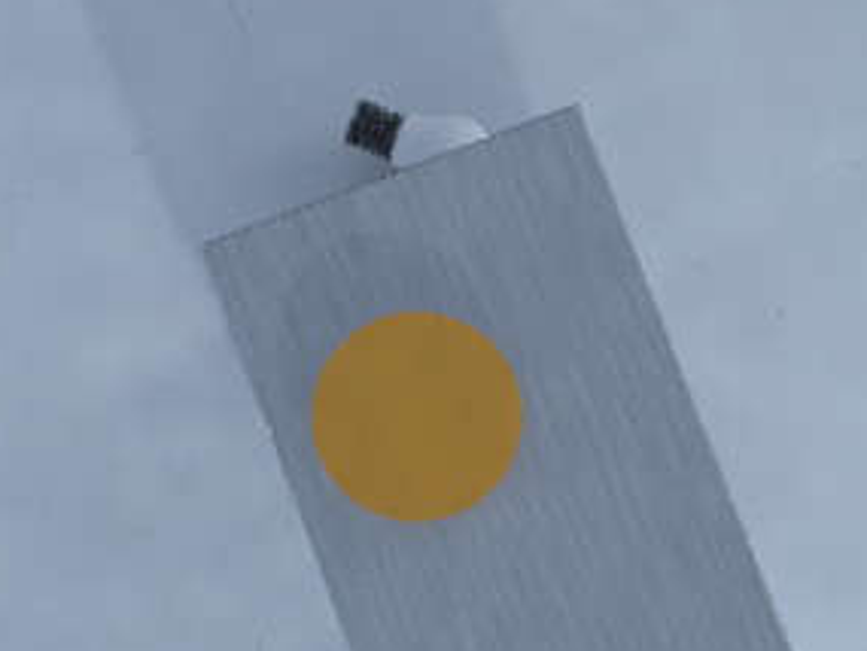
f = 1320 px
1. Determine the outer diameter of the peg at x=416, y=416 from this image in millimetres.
36
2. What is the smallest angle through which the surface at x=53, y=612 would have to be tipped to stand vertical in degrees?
90
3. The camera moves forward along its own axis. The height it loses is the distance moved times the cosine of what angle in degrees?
8
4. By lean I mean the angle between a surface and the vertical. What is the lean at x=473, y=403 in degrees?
90
